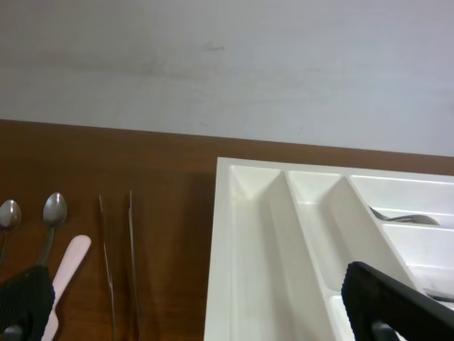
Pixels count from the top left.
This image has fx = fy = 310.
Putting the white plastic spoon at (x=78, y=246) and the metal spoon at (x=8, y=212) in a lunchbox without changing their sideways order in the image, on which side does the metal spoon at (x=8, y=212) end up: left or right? Left.
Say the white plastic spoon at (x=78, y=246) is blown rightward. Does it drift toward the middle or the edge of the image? The middle.
